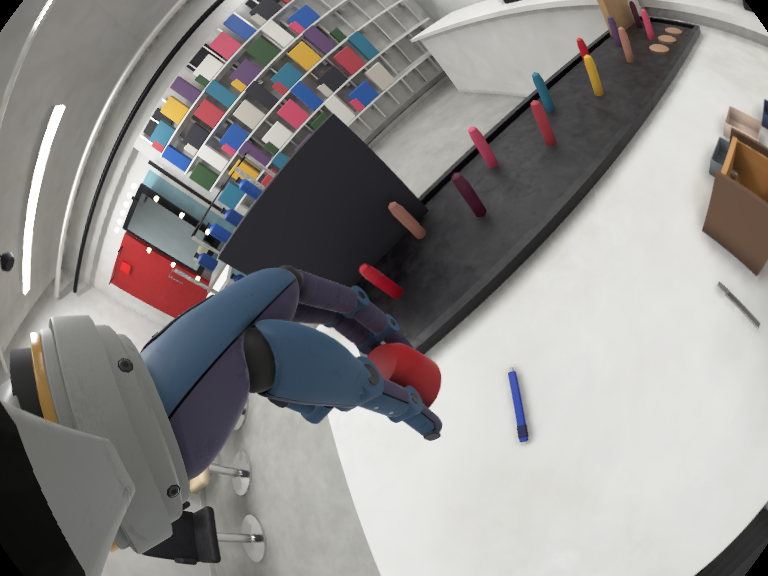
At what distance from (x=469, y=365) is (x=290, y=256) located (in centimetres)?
49.3

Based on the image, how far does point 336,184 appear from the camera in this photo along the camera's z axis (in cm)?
60.8

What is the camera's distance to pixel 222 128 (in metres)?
2.571

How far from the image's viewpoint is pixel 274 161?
2.826 metres

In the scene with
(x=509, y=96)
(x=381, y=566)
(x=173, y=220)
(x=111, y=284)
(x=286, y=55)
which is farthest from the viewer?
(x=111, y=284)

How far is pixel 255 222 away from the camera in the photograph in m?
0.592

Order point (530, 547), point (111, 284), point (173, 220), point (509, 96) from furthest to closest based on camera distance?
point (111, 284) → point (173, 220) → point (509, 96) → point (530, 547)

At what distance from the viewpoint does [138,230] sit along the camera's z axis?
106.60 inches

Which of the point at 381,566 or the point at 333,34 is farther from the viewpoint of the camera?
the point at 333,34

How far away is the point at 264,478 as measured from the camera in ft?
6.097

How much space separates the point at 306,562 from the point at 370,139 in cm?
456.9

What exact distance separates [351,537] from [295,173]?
1.796 m

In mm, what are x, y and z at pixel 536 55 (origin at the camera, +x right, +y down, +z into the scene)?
(1138, -1735, 1333)

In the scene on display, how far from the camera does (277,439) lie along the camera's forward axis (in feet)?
6.508

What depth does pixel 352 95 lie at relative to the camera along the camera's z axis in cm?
264.8

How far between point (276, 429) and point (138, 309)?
382.2cm

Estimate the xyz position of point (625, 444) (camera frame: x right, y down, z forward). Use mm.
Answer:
(338, 219, 239)

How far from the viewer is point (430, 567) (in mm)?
307

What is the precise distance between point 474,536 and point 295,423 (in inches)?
76.55

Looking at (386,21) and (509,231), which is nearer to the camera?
(509,231)

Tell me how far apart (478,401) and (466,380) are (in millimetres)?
47

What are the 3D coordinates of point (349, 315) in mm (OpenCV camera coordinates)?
(-22, 18, 179)
